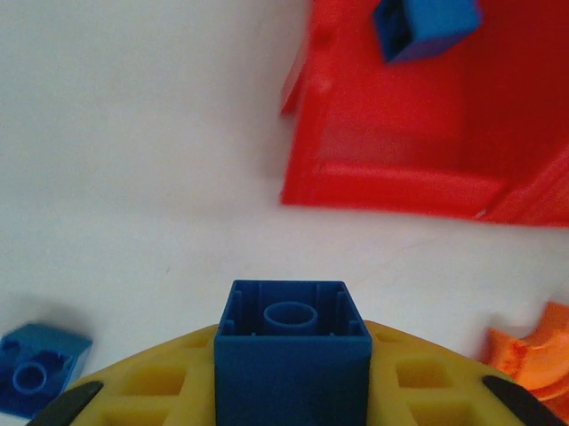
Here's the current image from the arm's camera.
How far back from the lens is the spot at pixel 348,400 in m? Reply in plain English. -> I'd say 0.073 meters.
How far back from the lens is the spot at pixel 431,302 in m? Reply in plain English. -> I'd say 0.206 meters.
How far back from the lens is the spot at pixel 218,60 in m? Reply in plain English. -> I'd say 0.187 meters.
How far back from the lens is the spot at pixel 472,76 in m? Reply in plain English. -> I'd say 0.198 meters.
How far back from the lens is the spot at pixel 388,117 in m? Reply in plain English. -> I'd say 0.199 meters.
